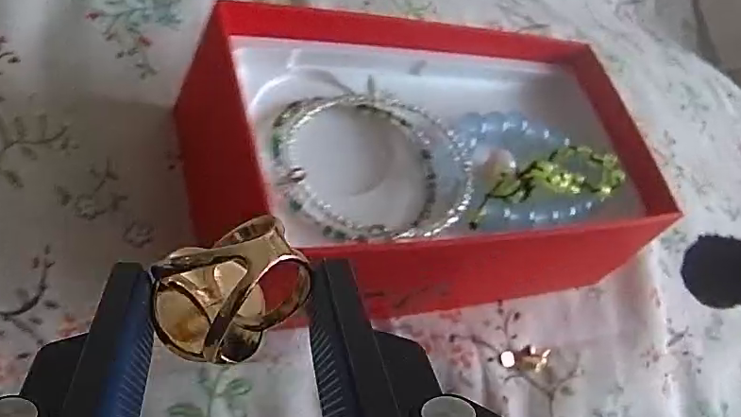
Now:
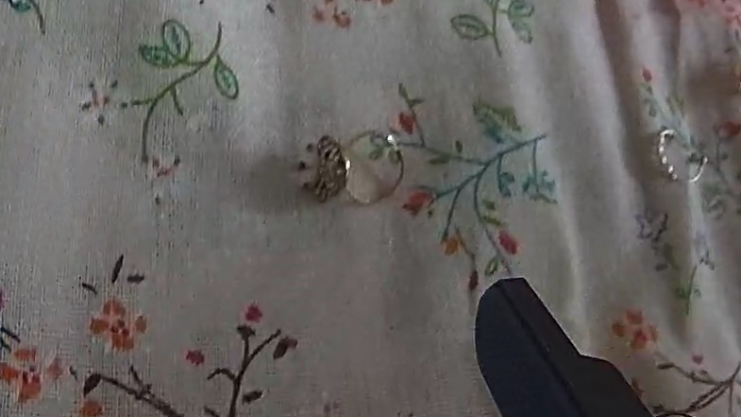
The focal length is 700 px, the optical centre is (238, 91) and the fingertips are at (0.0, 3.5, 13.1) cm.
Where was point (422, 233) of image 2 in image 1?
out of view
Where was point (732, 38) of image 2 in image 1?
[454, 378]
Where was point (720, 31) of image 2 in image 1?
[444, 373]
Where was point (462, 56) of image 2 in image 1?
out of view
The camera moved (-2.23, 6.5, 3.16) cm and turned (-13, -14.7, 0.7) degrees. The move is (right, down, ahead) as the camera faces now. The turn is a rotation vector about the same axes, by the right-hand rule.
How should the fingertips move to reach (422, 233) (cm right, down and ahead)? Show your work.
In image 1: out of view, so can't triangulate
Estimated depth ≈ 14.2 cm
Right of the camera ≈ 3.9 cm
Down from the camera ≈ 3.0 cm
Offset = (right, down, depth) − fingertips = (3.9, 3.0, 14.2) − (0.0, 3.5, 13.1) = (3.9, -0.5, 1.1) cm
Between the fingers? maybe
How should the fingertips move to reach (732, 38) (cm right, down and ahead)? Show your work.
In image 1: (454, 378)
Lens distortion: too large to triangulate
Estimated depth ≈ 17.8 cm
Right of the camera ≈ 15.4 cm
Down from the camera ≈ -1.7 cm
Offset = (right, down, depth) − fingertips = (15.4, -1.7, 17.8) − (0.0, 3.5, 13.1) = (15.4, -5.2, 4.7) cm
Between the fingers? no
